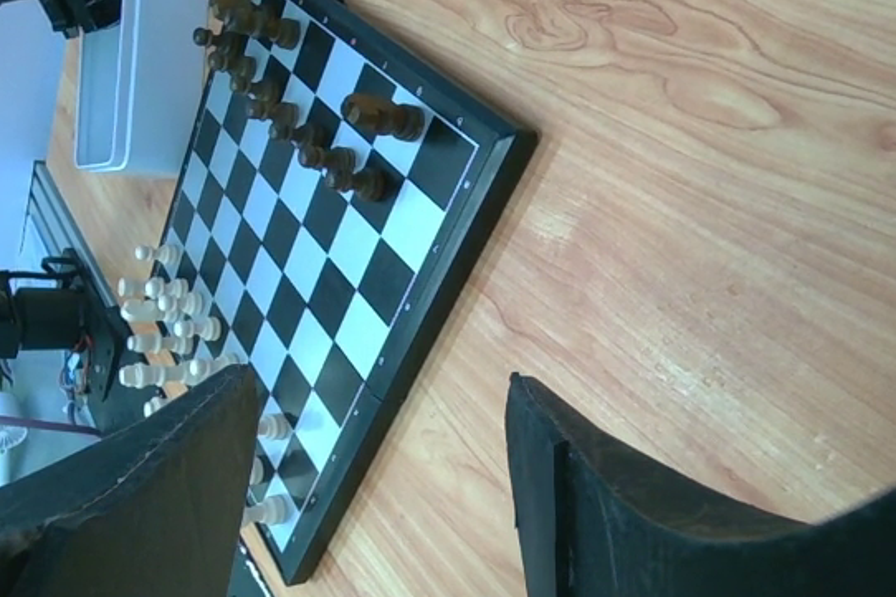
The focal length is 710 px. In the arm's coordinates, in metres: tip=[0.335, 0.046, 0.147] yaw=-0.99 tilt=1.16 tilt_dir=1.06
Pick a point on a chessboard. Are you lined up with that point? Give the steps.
Chessboard: pixel (318, 263)
Going straight down, the gripper lands at: (682, 370)
Gap right in the picture ≈ -0.196 m
Gap up in the picture ≈ 0.053 m
Picture right, in the arm's axes = (cos(yaw), sin(yaw)) = (cos(-0.99), sin(-0.99)) = (0.549, -0.836)
Picture up, in the arm's axes = (-sin(yaw), cos(yaw)) = (0.836, 0.549)
Move = gap right * picture right + gap up * picture up = -0.196 * (0.549, -0.836) + 0.053 * (0.836, 0.549) = (-0.063, 0.193) m
Target = tip + move = (0.335, 0.046) + (-0.063, 0.193) = (0.272, 0.239) m
Distance to move = sqrt((-0.063)^2 + 0.193^2) = 0.203 m
Lined up (within 0.02 m)? 0.203 >= 0.02, so no
